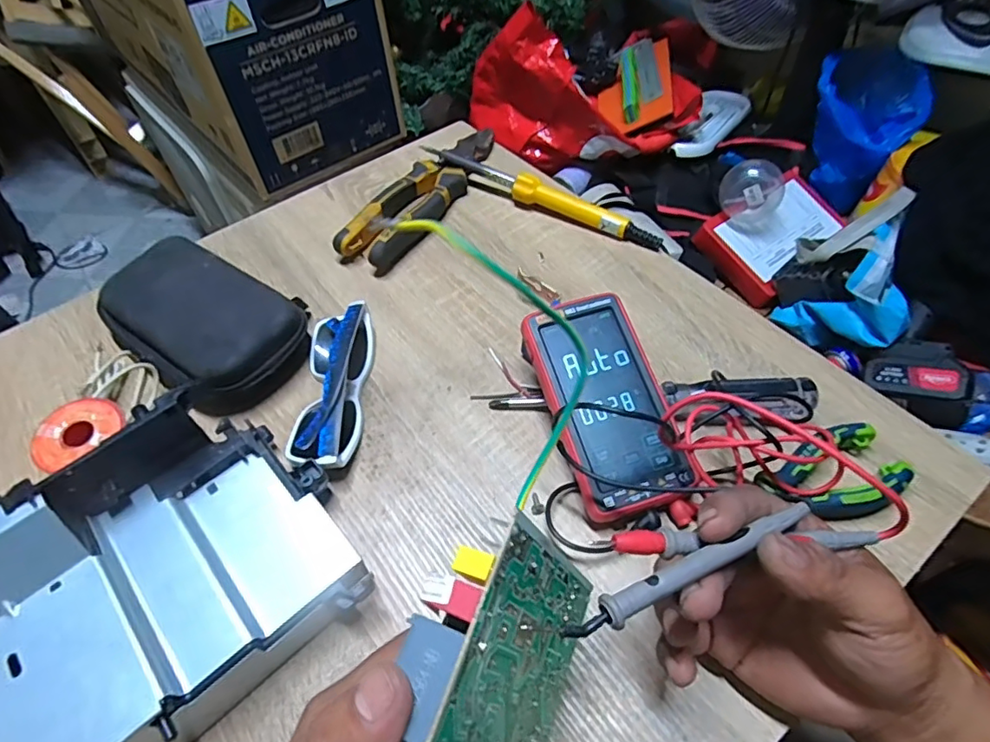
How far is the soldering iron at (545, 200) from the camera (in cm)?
54.5
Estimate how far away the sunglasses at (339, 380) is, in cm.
41.6
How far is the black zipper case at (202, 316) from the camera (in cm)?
45.4
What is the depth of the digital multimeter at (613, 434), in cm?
37.8
